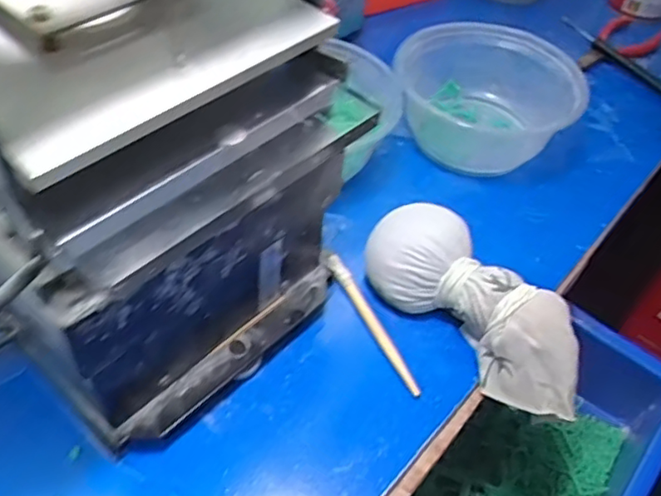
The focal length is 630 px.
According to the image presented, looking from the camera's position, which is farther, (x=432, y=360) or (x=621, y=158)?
(x=621, y=158)

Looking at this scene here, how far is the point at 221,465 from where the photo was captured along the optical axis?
312 mm

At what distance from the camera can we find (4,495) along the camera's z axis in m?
0.295

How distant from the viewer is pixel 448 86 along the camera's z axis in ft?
1.672

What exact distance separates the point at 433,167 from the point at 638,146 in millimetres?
176

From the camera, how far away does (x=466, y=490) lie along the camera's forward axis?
0.441 m

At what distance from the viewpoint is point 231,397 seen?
0.339 meters

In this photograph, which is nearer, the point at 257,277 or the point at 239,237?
the point at 239,237

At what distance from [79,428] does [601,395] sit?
15.00 inches

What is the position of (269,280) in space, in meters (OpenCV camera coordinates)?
(-0.033, 0.018, 0.339)

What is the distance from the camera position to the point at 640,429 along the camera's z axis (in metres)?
0.465

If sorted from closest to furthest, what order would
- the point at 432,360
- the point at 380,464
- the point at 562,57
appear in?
1. the point at 380,464
2. the point at 432,360
3. the point at 562,57

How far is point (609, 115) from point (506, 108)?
0.289 ft

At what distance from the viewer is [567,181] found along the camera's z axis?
471 millimetres

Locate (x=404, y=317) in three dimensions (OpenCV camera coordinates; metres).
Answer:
(0.044, 0.041, 0.374)

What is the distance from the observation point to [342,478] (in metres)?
0.312

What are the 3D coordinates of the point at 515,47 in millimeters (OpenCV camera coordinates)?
(146, -158, 495)

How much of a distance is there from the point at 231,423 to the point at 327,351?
0.066 m

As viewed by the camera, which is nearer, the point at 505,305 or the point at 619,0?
the point at 505,305

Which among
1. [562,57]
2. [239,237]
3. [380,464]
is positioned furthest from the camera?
[562,57]

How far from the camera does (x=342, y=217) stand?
425 mm

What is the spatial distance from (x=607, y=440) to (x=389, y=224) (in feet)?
0.863

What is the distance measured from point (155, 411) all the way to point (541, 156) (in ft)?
1.094
